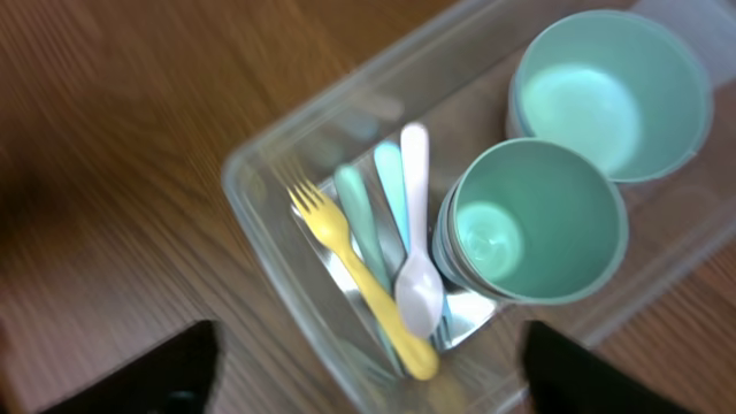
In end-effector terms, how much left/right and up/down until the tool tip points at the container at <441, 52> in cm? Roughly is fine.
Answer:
Right by 5 centimetres, up by 6 centimetres
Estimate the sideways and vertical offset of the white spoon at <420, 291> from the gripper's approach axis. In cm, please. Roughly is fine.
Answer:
Right by 4 centimetres, down by 9 centimetres
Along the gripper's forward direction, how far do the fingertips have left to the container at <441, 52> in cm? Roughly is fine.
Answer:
19 centimetres
